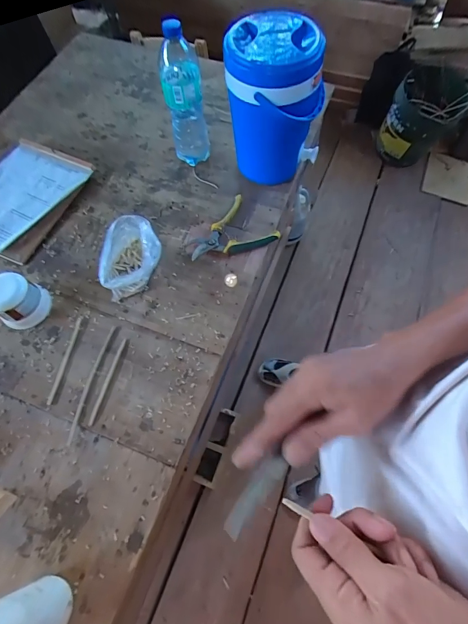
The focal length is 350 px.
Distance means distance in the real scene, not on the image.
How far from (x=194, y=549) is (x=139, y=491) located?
78.3cm

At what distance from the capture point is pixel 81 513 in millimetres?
540

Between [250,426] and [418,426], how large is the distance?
1037mm

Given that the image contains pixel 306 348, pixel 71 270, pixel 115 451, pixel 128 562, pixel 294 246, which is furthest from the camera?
pixel 294 246

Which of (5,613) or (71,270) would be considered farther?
(71,270)

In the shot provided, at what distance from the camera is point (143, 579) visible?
3.387 feet

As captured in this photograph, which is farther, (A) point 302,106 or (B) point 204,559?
(B) point 204,559

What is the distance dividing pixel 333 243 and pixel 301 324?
0.43 meters

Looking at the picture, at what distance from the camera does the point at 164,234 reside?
29.28 inches

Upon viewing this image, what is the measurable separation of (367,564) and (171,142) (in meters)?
0.87

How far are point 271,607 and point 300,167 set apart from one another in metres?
1.28

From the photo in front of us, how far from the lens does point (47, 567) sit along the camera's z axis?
1.677ft

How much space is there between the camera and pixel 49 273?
720 mm

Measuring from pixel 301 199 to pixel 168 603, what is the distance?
1521 millimetres

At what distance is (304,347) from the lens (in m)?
1.40

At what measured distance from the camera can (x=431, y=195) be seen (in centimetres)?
175.0

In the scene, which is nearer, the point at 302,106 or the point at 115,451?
the point at 115,451

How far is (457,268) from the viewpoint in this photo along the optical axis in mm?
1588

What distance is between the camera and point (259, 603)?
1.07 meters

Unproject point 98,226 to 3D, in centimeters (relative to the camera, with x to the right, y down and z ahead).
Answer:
(-29.8, -18.9, 76.2)

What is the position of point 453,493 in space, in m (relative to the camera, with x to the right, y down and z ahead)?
(0.148, 0.122, 0.232)

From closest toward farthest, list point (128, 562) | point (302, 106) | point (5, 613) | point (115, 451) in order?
point (5, 613)
point (128, 562)
point (115, 451)
point (302, 106)

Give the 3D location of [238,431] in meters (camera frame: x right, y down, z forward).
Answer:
(0.017, 0.428, 1.248)
